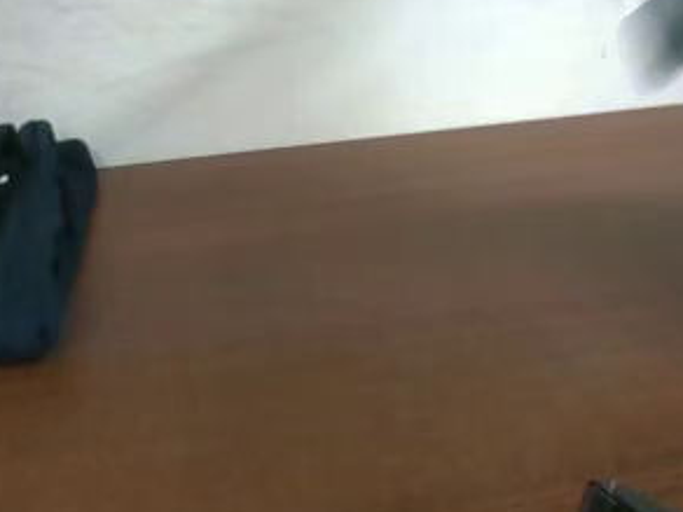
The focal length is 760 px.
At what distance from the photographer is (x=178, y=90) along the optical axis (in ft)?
1.940

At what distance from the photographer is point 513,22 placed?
64.2 centimetres

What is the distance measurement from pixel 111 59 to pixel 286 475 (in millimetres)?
376

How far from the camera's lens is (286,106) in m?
0.622

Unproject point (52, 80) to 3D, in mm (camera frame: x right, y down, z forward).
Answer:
(-224, -137, 561)

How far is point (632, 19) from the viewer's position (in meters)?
0.669

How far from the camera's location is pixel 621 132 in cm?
66.5

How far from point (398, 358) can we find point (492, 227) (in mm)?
156

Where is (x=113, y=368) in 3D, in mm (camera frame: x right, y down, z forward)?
(-119, 59, 382)

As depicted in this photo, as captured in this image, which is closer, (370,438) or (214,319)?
(370,438)

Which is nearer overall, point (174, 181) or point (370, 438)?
point (370, 438)

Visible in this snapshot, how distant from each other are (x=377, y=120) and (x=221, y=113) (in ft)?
0.434

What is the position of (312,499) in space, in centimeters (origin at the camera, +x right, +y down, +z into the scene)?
(-1.3, 10.1, 31.7)

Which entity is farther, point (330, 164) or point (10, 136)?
point (330, 164)

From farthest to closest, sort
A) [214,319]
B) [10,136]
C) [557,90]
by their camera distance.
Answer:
[557,90] → [10,136] → [214,319]

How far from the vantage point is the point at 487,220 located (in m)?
0.530

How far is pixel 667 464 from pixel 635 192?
26.6 centimetres

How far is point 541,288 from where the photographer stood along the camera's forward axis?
460 mm

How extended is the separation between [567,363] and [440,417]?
0.079 m

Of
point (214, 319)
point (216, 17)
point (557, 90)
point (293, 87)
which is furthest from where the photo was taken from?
point (557, 90)

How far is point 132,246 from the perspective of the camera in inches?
19.33

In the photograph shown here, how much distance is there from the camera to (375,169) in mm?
600

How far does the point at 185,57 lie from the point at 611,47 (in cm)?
35.5
